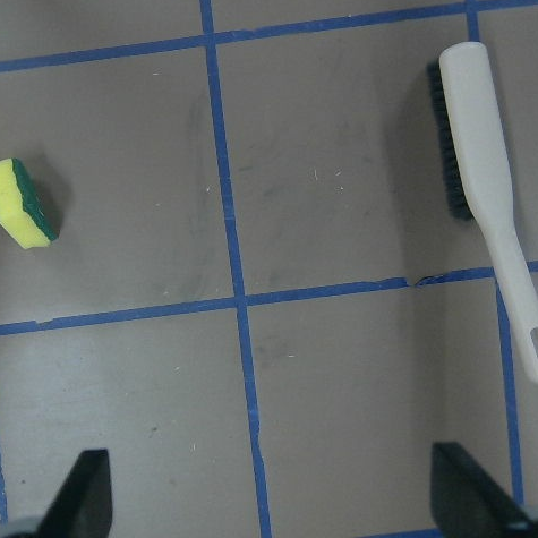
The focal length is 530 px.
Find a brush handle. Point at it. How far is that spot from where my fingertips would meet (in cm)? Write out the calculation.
Where the fingertips would meet: pixel (266, 457), depth ≈ 16.0 cm
Brush handle: pixel (531, 336), depth ≈ 40.8 cm
Forward = object depth − fingertip depth = 40.8 − 16.0 = 24.8 cm
Right of the fingertips ≈ 22.5 cm
Down from the fingertips ≈ -0.4 cm
Total distance = √(forward² + right² + down²) = √(24.8² + 22.5² + (-0.4)²) = 33.5 cm
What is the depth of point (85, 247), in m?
0.484
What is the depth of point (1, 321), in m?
0.488
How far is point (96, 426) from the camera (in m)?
0.491
